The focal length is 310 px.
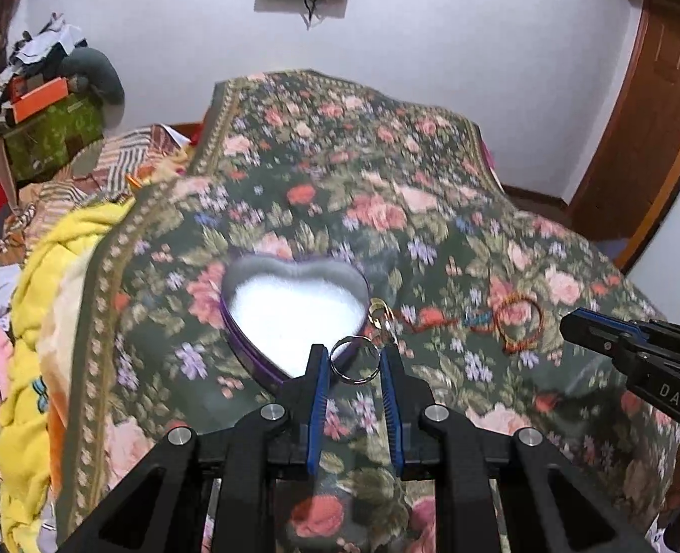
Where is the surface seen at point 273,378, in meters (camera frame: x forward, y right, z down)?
(0.162, -0.038, 0.056)

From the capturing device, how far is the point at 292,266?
0.744 feet

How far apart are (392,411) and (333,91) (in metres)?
0.834

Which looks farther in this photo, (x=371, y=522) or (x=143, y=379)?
(x=143, y=379)

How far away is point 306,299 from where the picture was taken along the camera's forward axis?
20.8 cm

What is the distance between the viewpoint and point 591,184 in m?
1.569

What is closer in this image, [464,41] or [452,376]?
[452,376]

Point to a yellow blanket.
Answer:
(45, 302)

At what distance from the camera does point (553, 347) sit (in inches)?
8.88

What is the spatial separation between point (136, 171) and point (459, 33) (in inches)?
60.58

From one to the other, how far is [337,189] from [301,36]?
1299 mm

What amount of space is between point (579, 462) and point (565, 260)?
226mm

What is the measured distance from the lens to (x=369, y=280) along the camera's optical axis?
25.7 centimetres

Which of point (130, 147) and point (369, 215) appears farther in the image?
point (130, 147)

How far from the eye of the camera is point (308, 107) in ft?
2.139

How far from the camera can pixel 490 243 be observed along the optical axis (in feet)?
1.002

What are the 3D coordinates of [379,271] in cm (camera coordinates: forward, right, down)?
(26.1, 3.4, -0.4)

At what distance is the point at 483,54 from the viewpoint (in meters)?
1.180

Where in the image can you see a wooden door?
[656,119]
